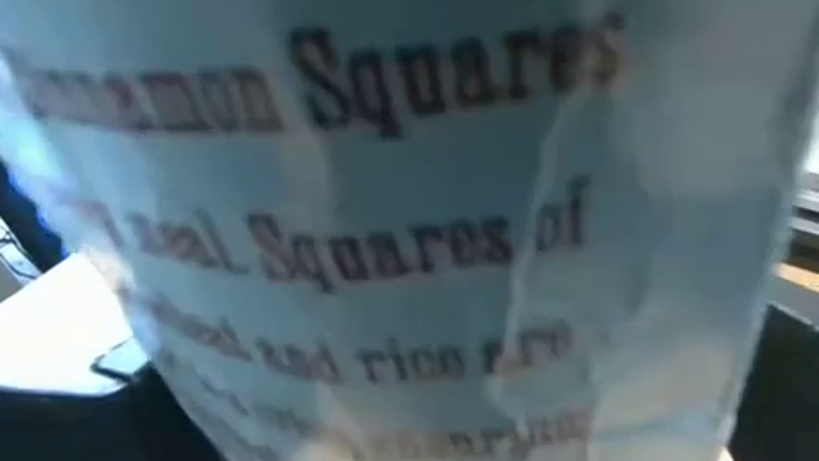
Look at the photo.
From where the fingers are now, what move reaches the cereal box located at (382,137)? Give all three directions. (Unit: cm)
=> Left: 1.3 cm, up: 4.1 cm, back: 5.4 cm.
